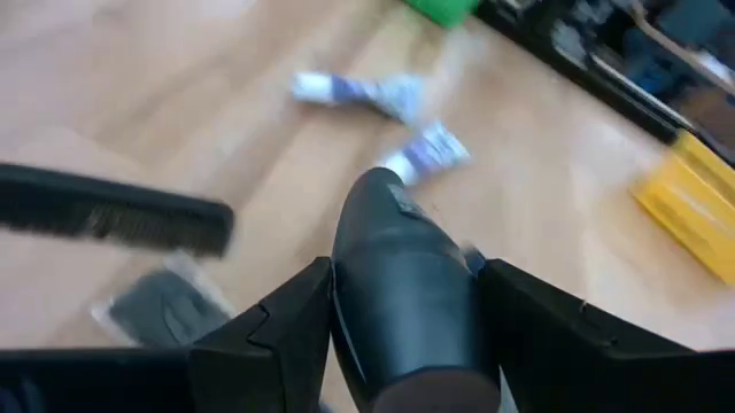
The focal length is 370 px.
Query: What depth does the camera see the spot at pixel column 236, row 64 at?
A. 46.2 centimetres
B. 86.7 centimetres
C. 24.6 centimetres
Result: C
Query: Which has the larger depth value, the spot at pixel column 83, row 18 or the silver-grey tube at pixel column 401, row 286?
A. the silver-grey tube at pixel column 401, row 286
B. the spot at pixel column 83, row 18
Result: B
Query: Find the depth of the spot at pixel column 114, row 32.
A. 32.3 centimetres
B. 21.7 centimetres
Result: B
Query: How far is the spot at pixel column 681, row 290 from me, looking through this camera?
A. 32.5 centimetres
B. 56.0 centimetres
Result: A
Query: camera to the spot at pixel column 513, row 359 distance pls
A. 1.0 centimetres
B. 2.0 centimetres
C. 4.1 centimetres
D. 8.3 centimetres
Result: D
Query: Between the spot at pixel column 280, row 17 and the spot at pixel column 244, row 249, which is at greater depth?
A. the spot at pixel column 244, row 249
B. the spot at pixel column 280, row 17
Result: B
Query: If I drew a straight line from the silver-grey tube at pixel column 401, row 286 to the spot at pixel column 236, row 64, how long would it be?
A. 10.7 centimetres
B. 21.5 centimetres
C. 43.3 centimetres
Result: B
